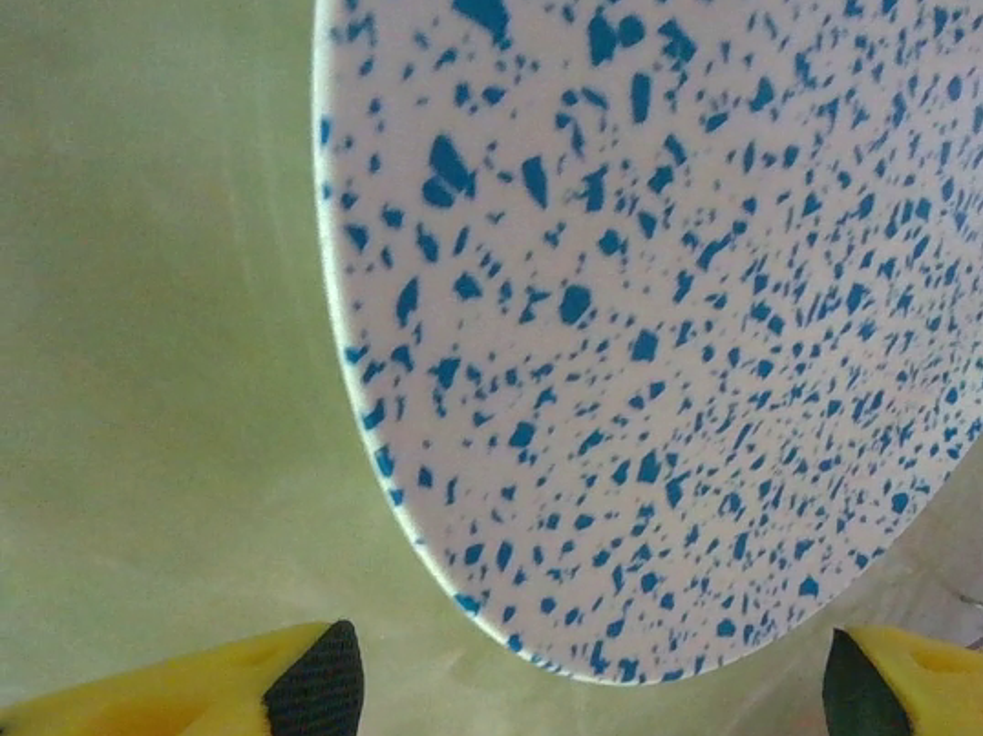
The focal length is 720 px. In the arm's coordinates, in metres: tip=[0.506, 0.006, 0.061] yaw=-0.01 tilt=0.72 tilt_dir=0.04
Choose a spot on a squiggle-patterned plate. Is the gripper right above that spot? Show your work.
Squiggle-patterned plate: pixel (704, 236)
Going straight down, the gripper lands at: (494, 529)
Gap right in the picture ≈ 0.049 m
Gap up in the picture ≈ 0.037 m
Picture right, in the arm's axes = (cos(yaw), sin(yaw)) = (cos(-0.01), sin(-0.01)) = (1.000, -0.010)
Picture up, in the arm's axes = (-sin(yaw), cos(yaw)) = (0.010, 1.000)
Move = gap right × picture right + gap up × picture up = 0.049 × (1.000, -0.010) + 0.037 × (0.010, 1.000) = (0.049, 0.037) m
Target = tip + move = (0.506, 0.006) + (0.049, 0.037) = (0.555, 0.043) m
Distance to move = √(0.049² + 0.037²) = 0.061 m
Lined up (within 0.02 m)? 0.061 ≥ 0.02, so no
